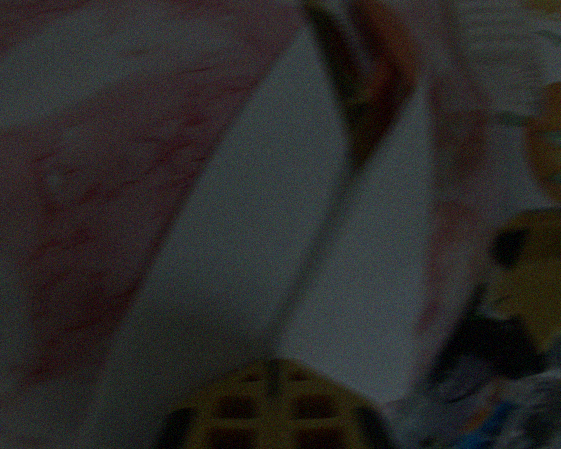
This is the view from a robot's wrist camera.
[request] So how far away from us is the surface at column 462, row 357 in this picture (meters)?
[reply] 0.330
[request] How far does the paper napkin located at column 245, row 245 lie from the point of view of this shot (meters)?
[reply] 0.080
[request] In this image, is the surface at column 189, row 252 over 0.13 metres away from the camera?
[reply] no
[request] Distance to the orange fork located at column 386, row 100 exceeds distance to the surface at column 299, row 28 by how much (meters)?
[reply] 0.026
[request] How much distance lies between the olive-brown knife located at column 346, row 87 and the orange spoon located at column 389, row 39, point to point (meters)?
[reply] 0.031
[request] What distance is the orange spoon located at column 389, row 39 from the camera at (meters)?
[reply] 0.090
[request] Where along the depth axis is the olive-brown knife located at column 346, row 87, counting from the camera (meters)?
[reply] 0.093
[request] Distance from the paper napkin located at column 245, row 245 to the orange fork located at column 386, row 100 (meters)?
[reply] 0.081
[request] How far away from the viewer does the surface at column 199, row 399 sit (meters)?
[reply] 0.064
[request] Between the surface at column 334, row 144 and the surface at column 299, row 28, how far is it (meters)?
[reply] 0.041
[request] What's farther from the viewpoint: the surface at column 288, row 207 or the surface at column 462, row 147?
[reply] surface at column 462, row 147
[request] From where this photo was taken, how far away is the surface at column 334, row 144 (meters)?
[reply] 0.096
